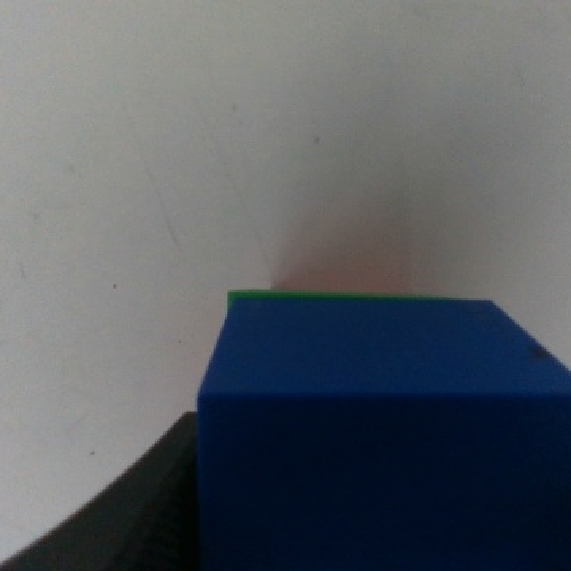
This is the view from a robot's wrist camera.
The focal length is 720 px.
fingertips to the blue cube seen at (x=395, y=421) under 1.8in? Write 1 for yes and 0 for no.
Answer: 1
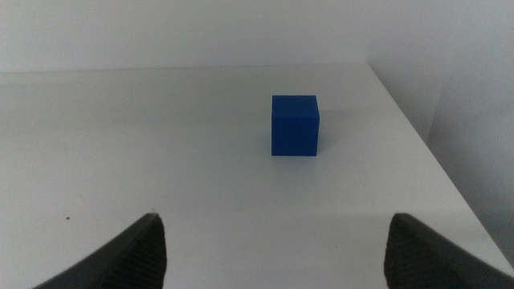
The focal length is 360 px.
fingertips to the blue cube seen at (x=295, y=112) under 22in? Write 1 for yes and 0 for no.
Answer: 1
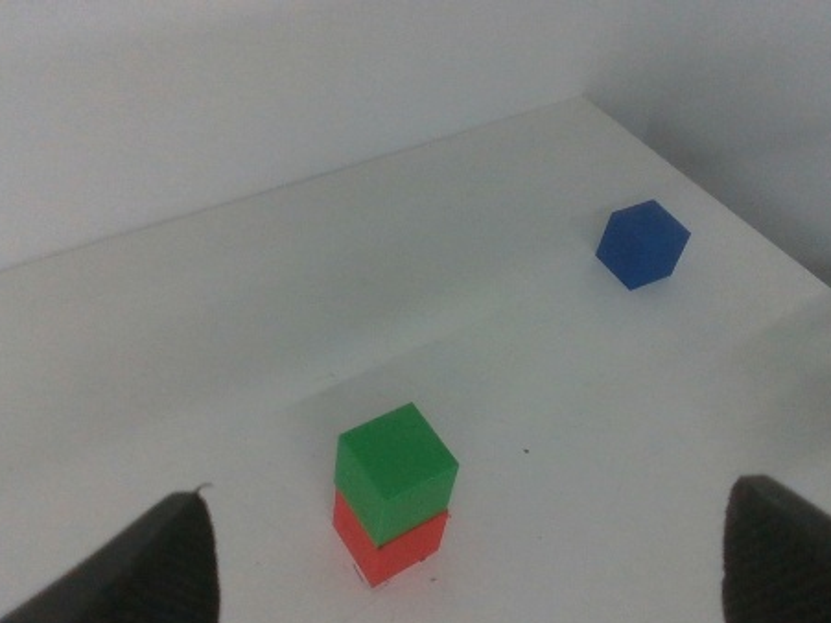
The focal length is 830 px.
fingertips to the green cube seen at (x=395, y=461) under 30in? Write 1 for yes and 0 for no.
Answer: 1
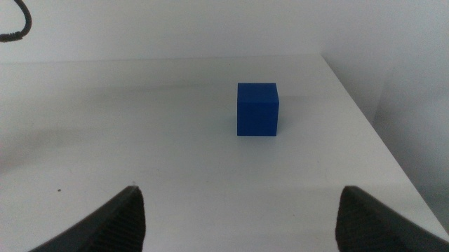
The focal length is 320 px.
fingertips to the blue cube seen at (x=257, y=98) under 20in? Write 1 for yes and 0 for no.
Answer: 1
